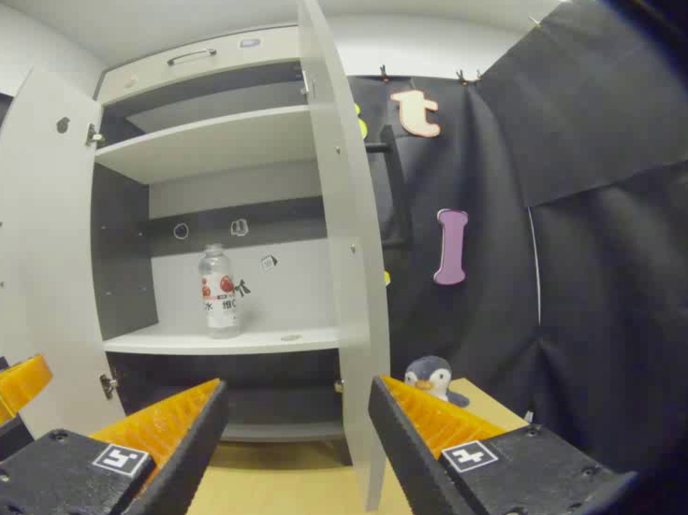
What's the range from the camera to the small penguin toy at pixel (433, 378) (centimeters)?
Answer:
~58 centimeters
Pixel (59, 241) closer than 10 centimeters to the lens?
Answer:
no
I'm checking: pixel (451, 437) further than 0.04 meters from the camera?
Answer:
yes
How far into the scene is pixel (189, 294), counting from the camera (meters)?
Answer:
~0.72 meters
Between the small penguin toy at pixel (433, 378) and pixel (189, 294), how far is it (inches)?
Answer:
~26 inches
